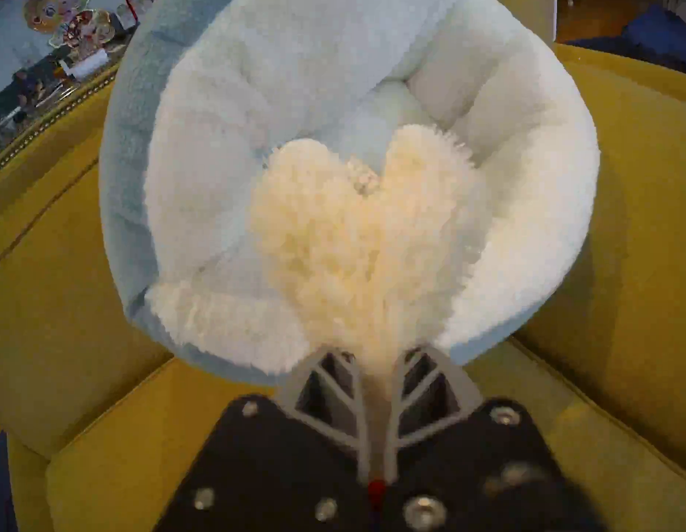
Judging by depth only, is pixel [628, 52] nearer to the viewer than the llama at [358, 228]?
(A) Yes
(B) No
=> B
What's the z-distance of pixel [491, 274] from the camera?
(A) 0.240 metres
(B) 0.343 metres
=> A
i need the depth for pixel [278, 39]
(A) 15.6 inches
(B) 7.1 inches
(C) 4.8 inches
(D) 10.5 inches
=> B
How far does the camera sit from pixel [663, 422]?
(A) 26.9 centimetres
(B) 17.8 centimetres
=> A
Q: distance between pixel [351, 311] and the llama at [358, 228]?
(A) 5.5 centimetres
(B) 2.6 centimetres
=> B
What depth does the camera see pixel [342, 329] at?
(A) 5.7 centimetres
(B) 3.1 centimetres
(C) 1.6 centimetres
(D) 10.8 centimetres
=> D
